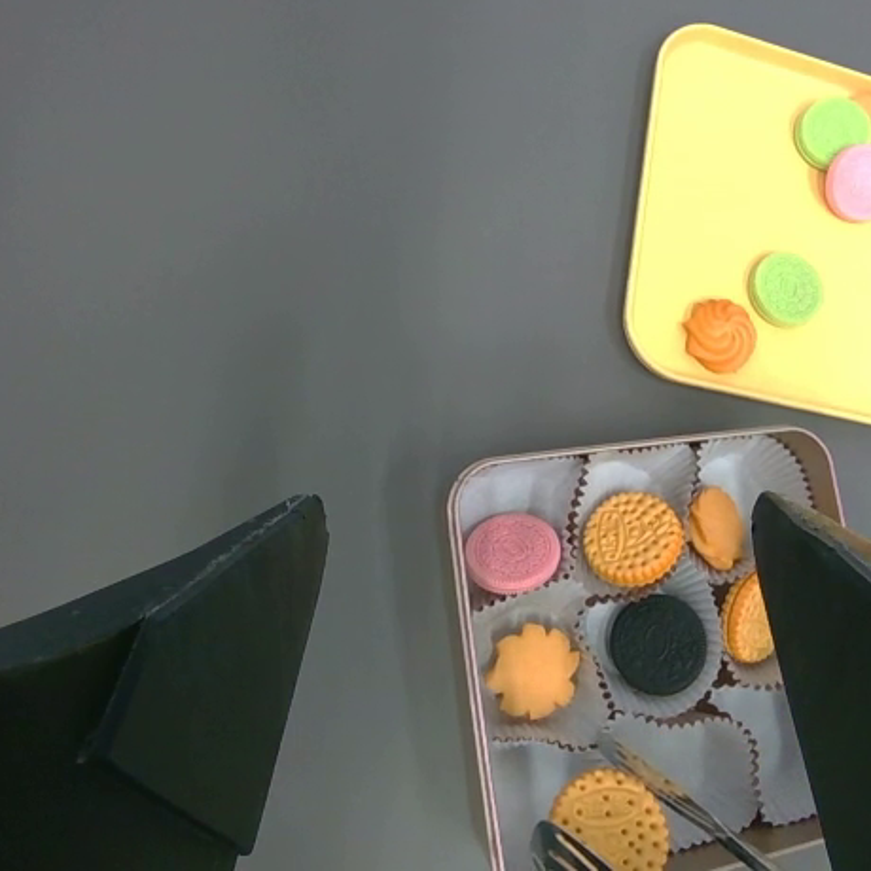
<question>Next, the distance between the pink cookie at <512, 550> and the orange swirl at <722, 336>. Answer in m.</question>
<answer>Straight line: 0.163 m.</answer>
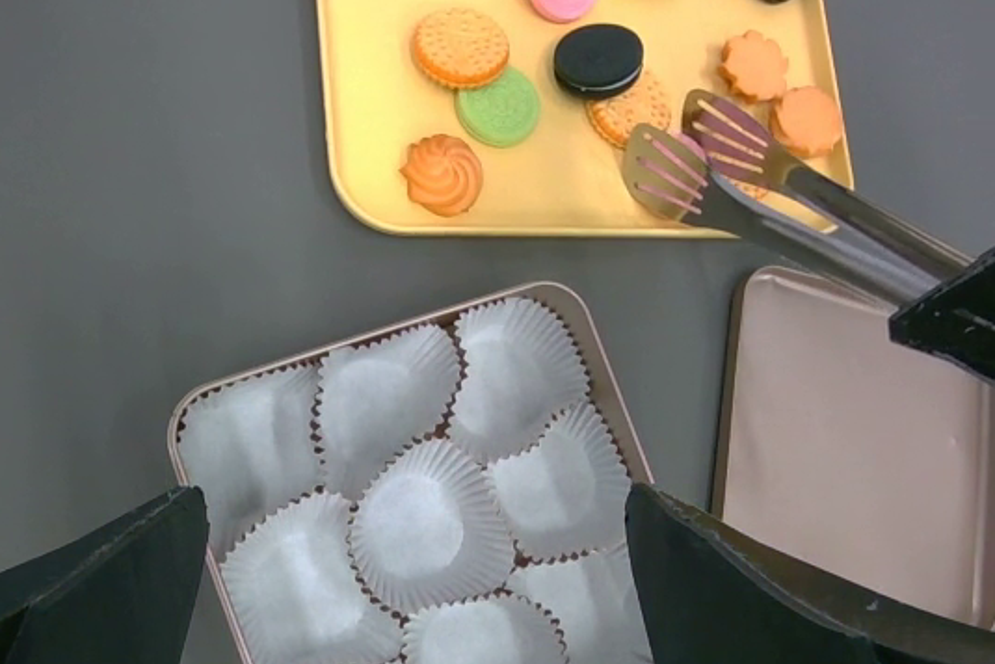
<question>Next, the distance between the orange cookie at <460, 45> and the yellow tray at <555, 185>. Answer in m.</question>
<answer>Straight line: 0.083 m.</answer>
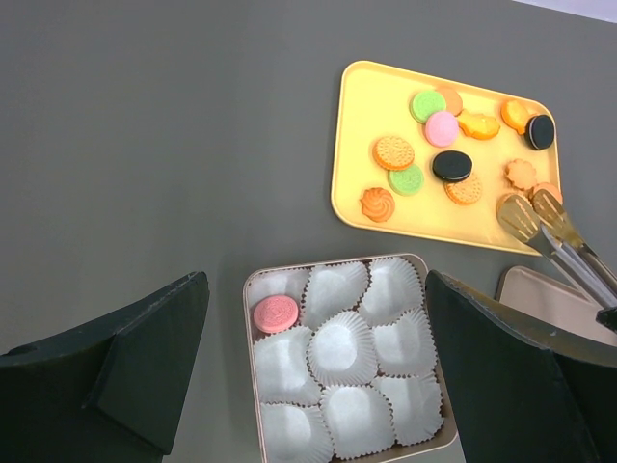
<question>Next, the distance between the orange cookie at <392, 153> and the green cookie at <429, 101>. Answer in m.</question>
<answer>Straight line: 0.097 m.</answer>
